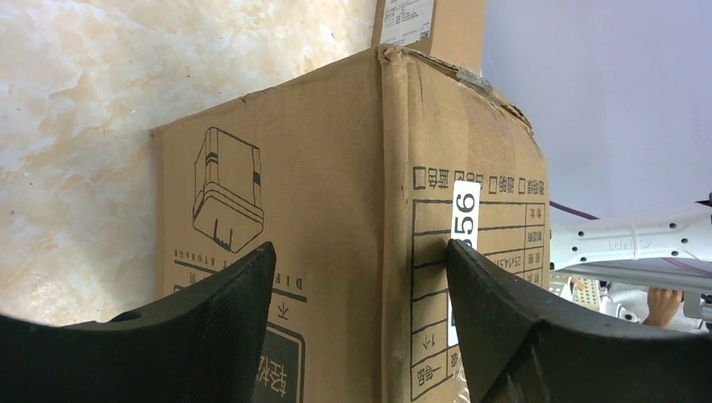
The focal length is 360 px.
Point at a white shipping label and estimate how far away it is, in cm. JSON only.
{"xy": [399, 28], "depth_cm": 43.9}
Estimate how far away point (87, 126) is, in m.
0.253
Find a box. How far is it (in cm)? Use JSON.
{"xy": [315, 167], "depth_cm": 14.9}
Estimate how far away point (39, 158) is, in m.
0.235
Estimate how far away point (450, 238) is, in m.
0.145
